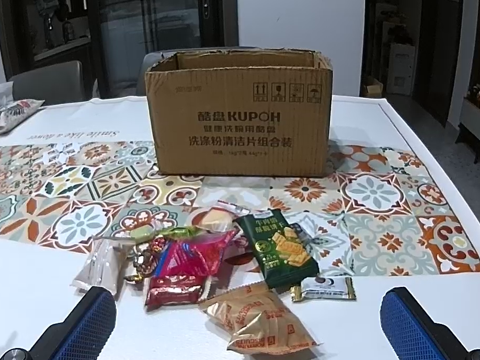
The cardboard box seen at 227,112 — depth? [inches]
About 15.3 inches.
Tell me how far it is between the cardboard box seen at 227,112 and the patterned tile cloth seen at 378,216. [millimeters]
About 223 millimeters.
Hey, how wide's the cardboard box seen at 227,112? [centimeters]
About 22.8 centimeters.
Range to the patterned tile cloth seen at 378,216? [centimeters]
About 36.4 centimeters.
